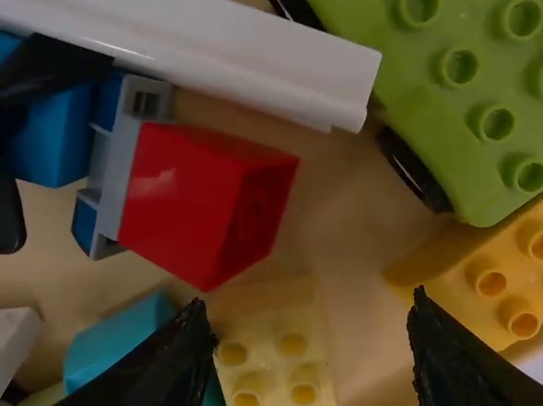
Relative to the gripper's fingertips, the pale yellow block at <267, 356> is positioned 0.4 inches to the left, 0.5 inches down and 0.1 inches back.
